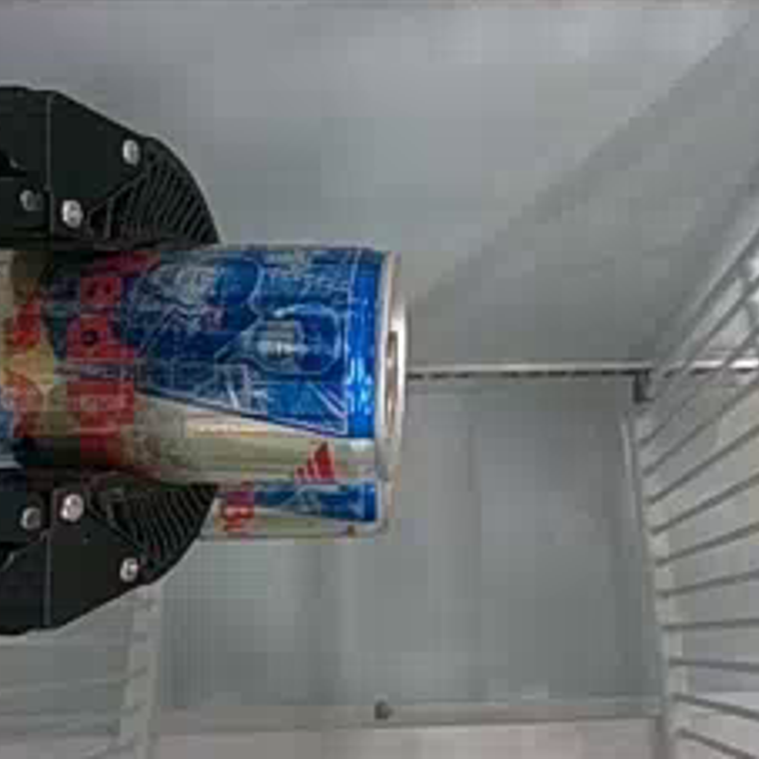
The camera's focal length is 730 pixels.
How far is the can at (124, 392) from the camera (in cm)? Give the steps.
Physical size ~ 4.4 cm
Opposite edges: (124, 468), (126, 254)
Apparent size = sqrt((126 - 124)**2 + (468 - 254)**2) = 214 px
Distance = focal length * physical size / apparent size = 730 * 4.4 / 214 = 15.0 cm
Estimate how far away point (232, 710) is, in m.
0.40
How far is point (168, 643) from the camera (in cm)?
41.0
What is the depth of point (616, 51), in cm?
19.9
